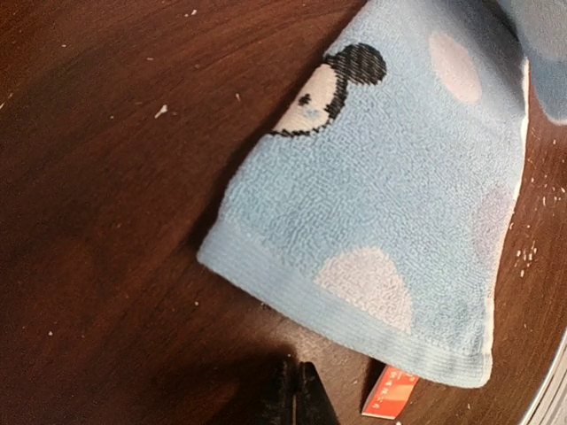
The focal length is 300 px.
Range to the point at column 379, row 305?
(A) 0.04 m
(B) 0.06 m
(C) 0.10 m
Answer: C
Range to the point at column 478, row 34?
(A) 0.10 m
(B) 0.14 m
Answer: B
Range to the point at column 107, row 102?
(A) 0.09 m
(B) 0.36 m
(C) 0.17 m
(D) 0.04 m
Answer: A
